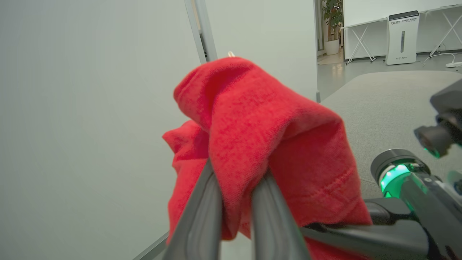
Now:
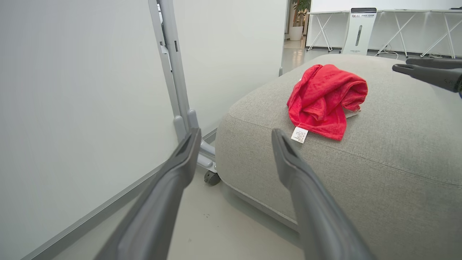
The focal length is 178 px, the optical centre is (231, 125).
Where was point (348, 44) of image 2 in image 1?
[392, 52]
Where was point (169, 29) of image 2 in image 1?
hidden
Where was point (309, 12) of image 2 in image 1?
[343, 26]
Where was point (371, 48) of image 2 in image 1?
[420, 51]
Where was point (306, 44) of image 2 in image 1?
[345, 57]
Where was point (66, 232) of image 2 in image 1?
[147, 249]
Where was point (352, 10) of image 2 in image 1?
[390, 17]
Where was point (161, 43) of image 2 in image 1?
hidden
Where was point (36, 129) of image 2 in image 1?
[132, 172]
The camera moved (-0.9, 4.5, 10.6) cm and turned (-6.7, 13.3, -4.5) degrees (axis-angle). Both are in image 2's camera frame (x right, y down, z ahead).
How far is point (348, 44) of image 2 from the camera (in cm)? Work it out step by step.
Match in image 1: (392, 52)
Lens distortion: too large to triangulate
Depth by eye ≈ 251.8 cm
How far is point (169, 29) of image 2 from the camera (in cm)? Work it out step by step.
Match in image 1: hidden, so can't triangulate
Depth by eye ≈ 54.5 cm
